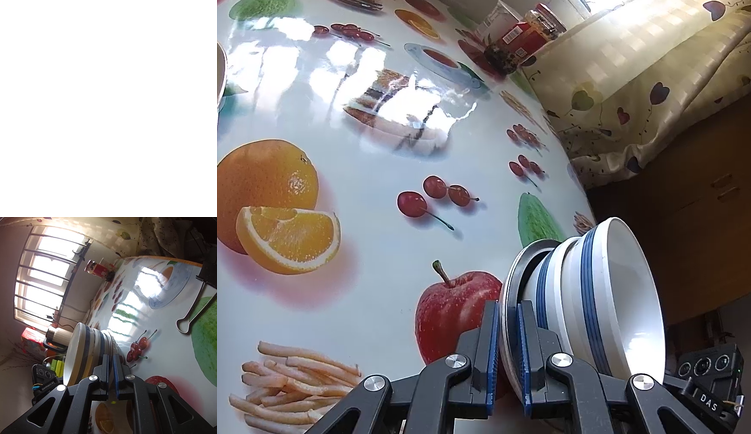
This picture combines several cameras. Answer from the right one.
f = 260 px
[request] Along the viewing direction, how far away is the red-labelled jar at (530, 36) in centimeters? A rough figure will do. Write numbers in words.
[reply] thirty-four centimetres
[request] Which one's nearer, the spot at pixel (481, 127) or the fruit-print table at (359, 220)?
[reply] the fruit-print table at (359, 220)
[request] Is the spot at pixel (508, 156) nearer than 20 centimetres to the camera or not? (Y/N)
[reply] N
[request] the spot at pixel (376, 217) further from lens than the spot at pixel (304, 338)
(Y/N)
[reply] Y
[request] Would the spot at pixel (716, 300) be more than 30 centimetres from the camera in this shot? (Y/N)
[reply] Y
